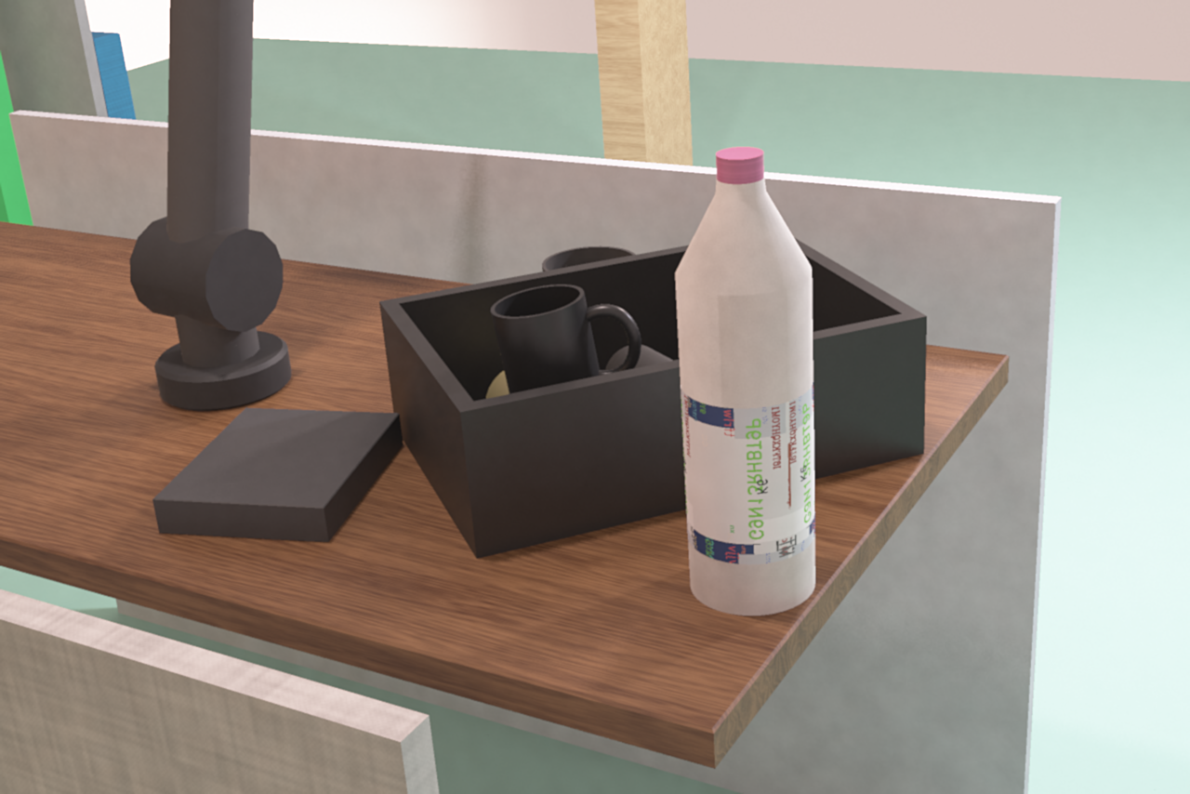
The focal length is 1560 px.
range to the bottle at column 747, row 399:
1.00 meters.
the box at column 280, row 475 depth value:
1.24 meters.
the mug at column 554, row 337 depth:
1.17 meters.
the point at column 1149, row 637 z-depth:
2.22 meters.
